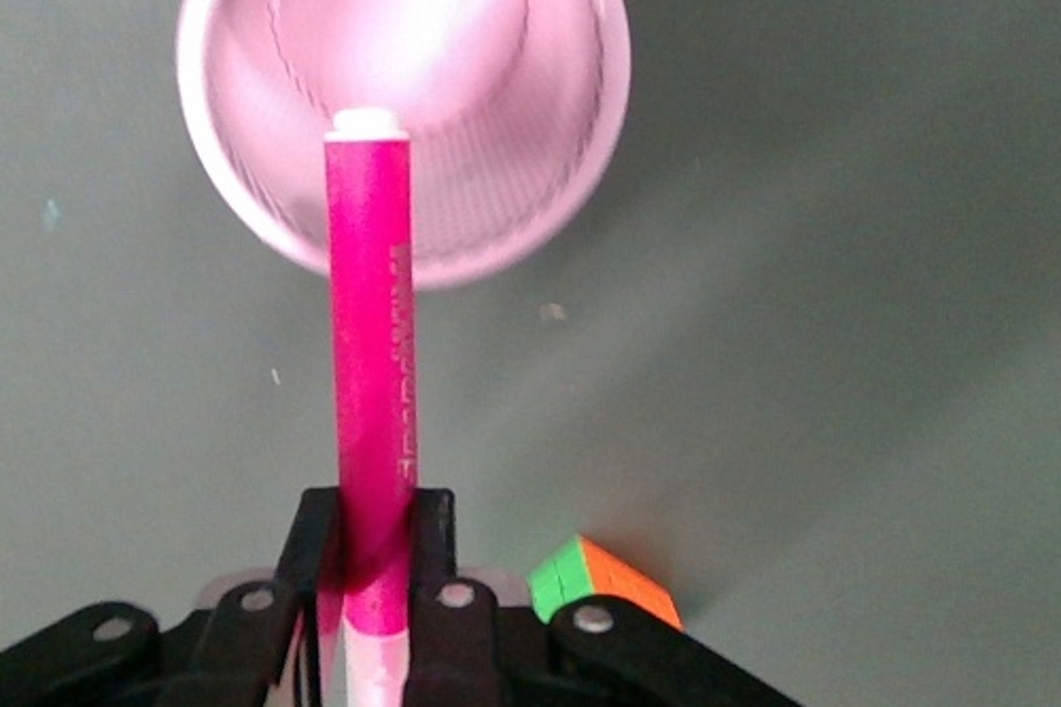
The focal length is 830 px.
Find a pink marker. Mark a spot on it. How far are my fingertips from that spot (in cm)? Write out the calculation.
Where the fingertips would meet: pixel (379, 572), depth ≈ 16.4 cm
Pink marker: pixel (366, 147), depth ≈ 13.6 cm
Ahead = object depth - fingertip depth = 13.6 - 16.4 = -2.8 cm
Right of the fingertips ≈ 0.0 cm
Down from the fingertips ≈ -8.1 cm
Straight-line distance = sqrt(ahead^2 + right^2 + down^2) = sqrt((-2.8)^2 + 0.0^2 + (-8.1)^2) = 8.6 cm
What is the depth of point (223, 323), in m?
0.292
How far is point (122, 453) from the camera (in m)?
0.314
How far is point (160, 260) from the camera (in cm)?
28.0
